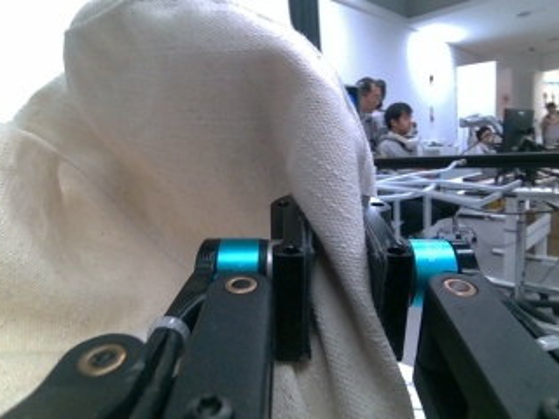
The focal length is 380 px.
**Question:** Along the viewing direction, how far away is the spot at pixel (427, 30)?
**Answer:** About 5.04 meters

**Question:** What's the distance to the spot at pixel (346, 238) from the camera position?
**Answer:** About 0.09 meters

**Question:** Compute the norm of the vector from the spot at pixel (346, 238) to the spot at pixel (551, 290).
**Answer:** About 3.01 meters

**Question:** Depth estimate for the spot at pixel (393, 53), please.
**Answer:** About 4.85 meters

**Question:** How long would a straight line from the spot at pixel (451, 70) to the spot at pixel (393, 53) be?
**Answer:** About 1.02 meters

